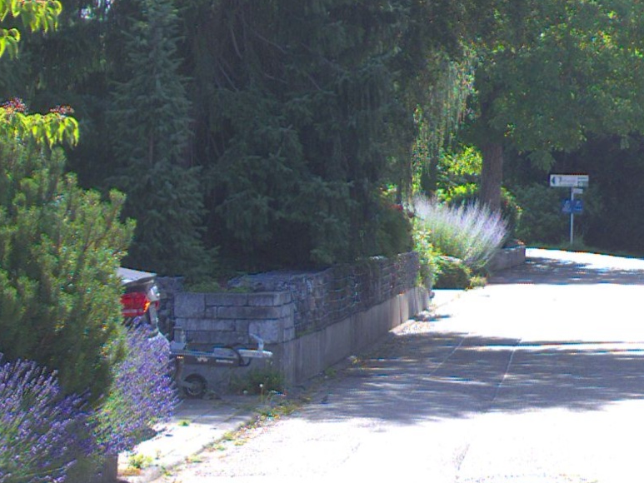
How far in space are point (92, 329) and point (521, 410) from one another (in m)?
8.35

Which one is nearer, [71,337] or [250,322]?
[71,337]

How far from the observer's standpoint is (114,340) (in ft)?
42.6

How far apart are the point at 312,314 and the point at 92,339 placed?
1086 cm

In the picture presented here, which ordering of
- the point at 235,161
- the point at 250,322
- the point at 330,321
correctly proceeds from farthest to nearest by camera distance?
the point at 235,161
the point at 330,321
the point at 250,322

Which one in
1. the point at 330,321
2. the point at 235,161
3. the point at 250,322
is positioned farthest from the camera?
the point at 235,161

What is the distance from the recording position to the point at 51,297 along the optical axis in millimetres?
12531

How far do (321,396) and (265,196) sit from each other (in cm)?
547

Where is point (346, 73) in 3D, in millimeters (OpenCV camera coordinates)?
(238, -1659, 28477)

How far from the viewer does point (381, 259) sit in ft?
101

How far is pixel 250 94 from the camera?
27762 mm

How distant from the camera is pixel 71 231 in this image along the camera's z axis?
13.0 metres

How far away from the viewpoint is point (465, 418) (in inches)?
780

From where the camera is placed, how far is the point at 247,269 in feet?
91.0

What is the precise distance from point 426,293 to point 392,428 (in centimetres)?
1989

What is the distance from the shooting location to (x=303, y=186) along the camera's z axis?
1091 inches

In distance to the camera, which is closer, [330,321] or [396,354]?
[330,321]

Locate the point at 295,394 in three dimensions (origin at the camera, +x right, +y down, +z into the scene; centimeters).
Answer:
(-20, 116, 2182)

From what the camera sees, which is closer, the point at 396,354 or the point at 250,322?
the point at 250,322

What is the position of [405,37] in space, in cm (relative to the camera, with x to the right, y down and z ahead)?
(100, -243, 3416)

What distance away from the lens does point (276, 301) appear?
915 inches

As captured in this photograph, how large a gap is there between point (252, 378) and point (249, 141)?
6.10 metres

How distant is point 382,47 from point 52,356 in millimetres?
17196
